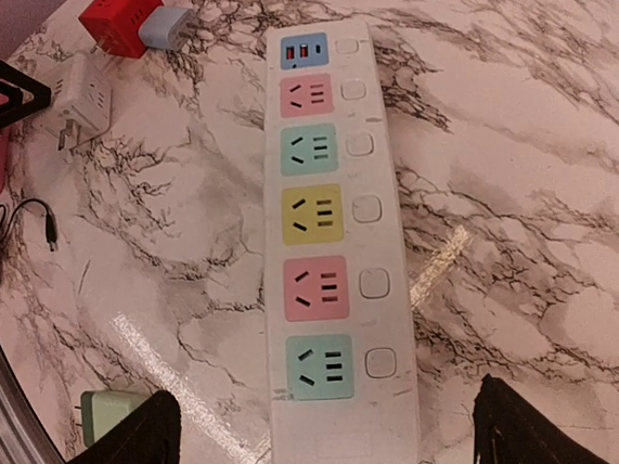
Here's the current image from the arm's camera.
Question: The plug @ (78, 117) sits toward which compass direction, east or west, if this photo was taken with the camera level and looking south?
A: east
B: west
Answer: A

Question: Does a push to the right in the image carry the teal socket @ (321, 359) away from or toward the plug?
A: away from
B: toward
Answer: A

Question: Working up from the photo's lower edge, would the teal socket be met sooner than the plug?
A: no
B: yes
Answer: B

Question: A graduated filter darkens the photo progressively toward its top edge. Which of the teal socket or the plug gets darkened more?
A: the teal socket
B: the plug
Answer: B

